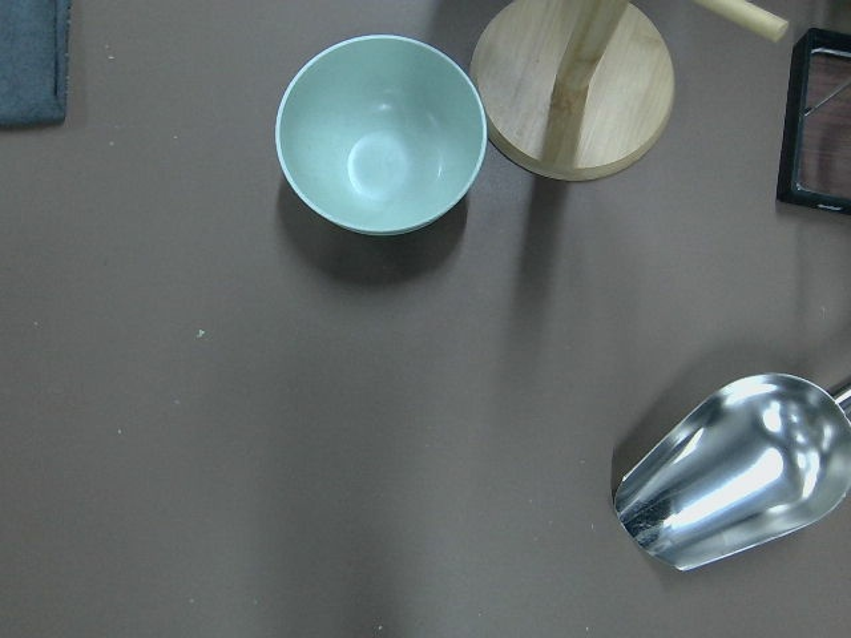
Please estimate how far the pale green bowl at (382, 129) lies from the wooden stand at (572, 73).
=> 137 mm
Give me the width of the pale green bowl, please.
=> 133 mm
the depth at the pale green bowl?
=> 439 mm
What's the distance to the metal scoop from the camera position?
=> 397 mm
